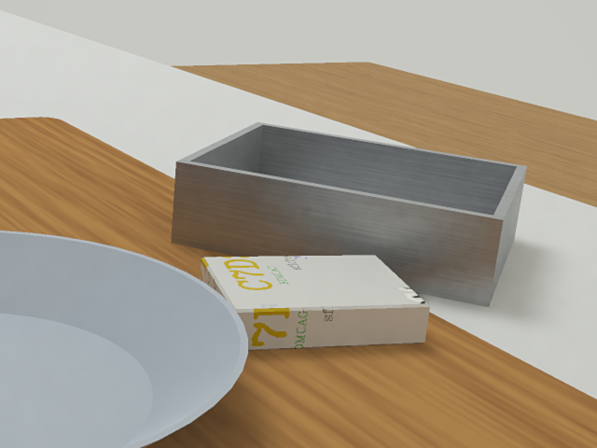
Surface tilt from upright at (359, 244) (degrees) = 0
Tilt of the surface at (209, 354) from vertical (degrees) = 49
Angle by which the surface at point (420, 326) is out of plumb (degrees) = 0
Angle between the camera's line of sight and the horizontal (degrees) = 17
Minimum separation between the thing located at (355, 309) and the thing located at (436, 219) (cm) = 0.7
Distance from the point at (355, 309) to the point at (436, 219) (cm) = 6.4
